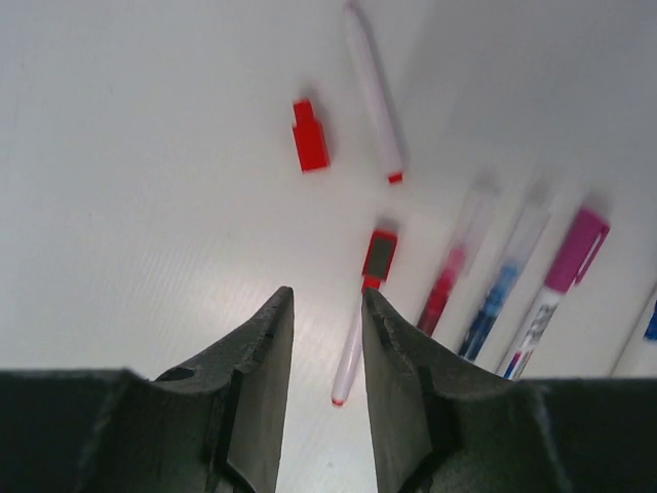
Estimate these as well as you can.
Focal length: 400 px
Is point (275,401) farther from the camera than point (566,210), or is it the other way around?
Point (566,210)

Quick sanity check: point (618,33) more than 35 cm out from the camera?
No

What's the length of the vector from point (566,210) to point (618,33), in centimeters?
7.6 cm

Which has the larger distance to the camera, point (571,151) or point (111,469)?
Point (571,151)

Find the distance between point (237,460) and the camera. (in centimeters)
6.2 cm

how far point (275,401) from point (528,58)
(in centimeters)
17.6 cm

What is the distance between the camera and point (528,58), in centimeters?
17.6 cm

